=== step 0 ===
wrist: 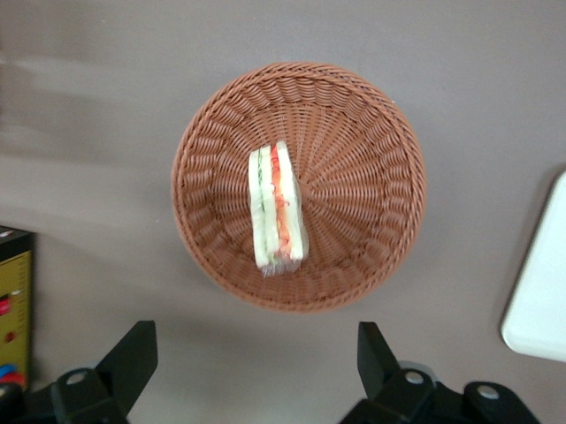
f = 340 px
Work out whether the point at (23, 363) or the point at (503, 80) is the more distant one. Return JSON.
{"result": "point at (23, 363)"}
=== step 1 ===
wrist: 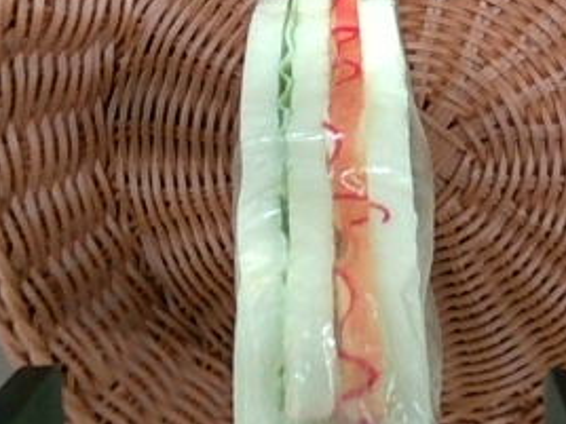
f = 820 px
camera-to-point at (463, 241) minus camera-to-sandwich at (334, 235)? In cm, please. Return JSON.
{"result_cm": 8.4}
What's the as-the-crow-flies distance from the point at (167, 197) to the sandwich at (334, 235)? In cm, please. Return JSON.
{"result_cm": 10.9}
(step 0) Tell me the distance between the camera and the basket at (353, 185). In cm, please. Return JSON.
{"result_cm": 42.8}
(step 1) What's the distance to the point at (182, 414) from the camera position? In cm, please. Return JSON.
{"result_cm": 31.1}
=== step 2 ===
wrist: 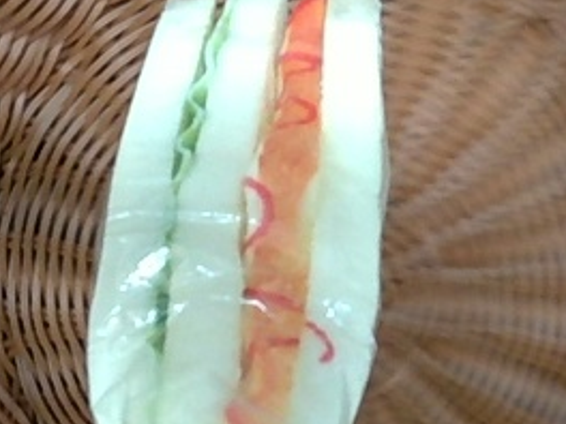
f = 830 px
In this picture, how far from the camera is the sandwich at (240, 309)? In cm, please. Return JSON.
{"result_cm": 13.7}
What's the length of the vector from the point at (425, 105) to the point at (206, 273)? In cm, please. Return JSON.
{"result_cm": 14.5}
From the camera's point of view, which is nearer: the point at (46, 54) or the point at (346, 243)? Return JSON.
{"result": "point at (346, 243)"}
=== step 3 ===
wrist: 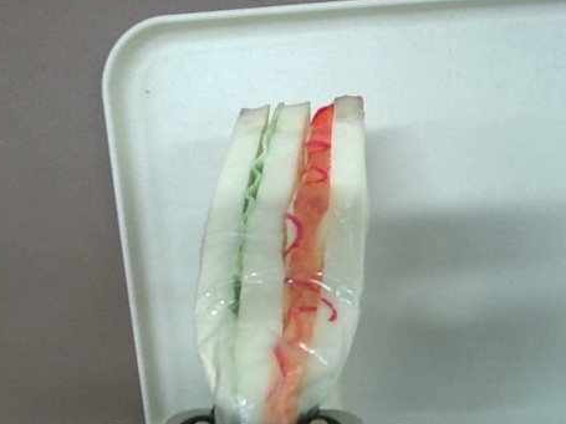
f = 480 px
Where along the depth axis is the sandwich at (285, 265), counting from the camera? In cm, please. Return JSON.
{"result_cm": 14.3}
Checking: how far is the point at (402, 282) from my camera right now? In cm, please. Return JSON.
{"result_cm": 24.7}
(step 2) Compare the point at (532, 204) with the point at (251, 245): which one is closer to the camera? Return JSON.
{"result": "point at (251, 245)"}
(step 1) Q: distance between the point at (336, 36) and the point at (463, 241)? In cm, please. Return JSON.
{"result_cm": 10.1}
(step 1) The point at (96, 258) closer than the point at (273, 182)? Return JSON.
{"result": false}
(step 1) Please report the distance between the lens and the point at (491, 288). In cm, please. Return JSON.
{"result_cm": 30.3}
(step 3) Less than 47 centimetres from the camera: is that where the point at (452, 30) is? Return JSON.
{"result": true}
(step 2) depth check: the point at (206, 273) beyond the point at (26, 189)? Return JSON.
{"result": false}
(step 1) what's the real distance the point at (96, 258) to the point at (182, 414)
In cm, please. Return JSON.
{"result_cm": 6.5}
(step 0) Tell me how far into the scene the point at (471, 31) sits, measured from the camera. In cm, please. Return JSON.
{"result_cm": 39.8}
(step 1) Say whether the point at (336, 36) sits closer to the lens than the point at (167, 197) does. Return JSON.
{"result": true}
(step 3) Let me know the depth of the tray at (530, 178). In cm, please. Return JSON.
{"result_cm": 23.4}
